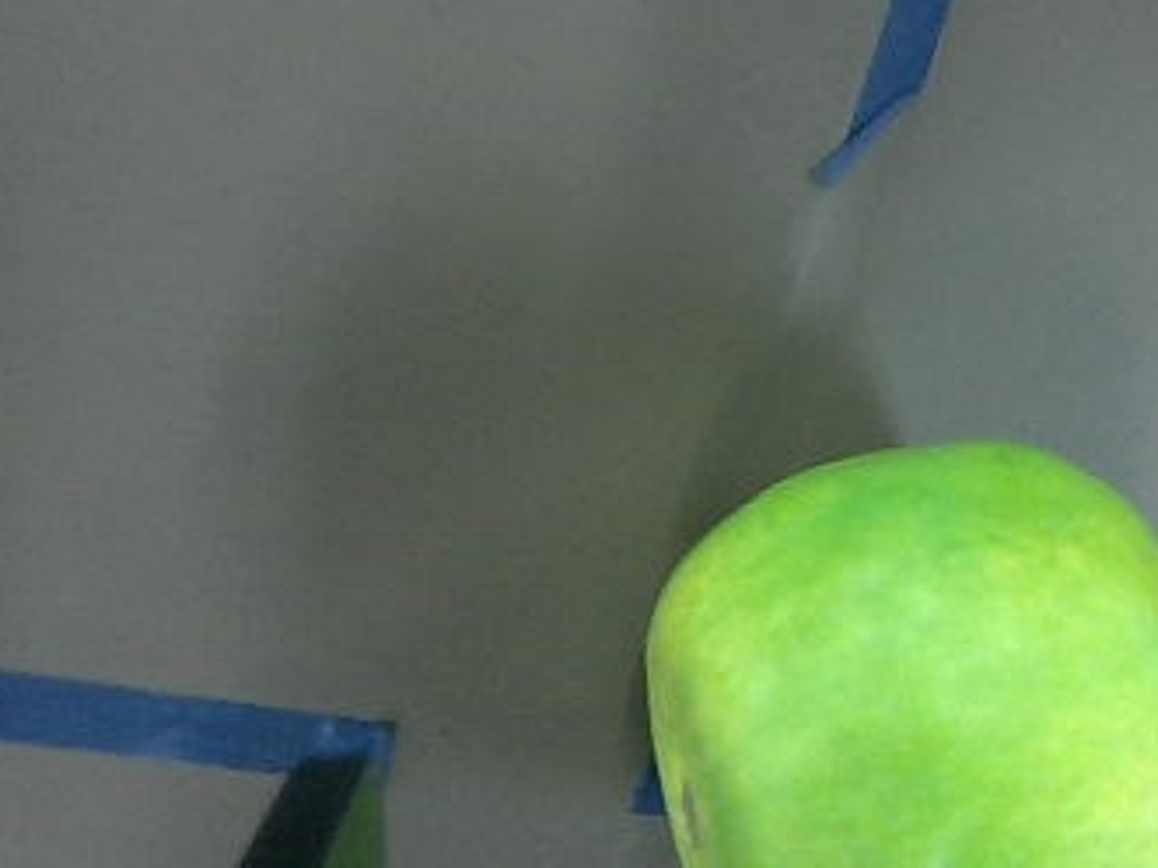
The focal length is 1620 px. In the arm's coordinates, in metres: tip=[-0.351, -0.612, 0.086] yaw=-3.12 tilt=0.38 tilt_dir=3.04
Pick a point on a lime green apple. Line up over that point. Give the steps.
Lime green apple: pixel (935, 684)
Going straight down, the gripper lands at: (598, 495)
Error right in the image ≈ 0.024 m
Error up in the image ≈ -0.009 m
Image right, in the arm's axes = (cos(yaw), sin(yaw)) = (cos(-3.12), sin(-3.12)) = (-1.000, -0.022)
Image up, in the arm's axes = (-sin(yaw), cos(yaw)) = (0.022, -1.000)
Move = error right × image right + error up × image up = 0.024 × (-1.000, -0.022) + (-0.009) × (0.022, -1.000) = (-0.024, 0.008) m
Target = tip + move = (-0.351, -0.612) + (-0.024, 0.008) = (-0.375, -0.604) m
Length of the move = √((-0.024)² + 0.008²) = 0.025 m
Lined up already (within 0.02 m)? 0.025 ≥ 0.02, so no
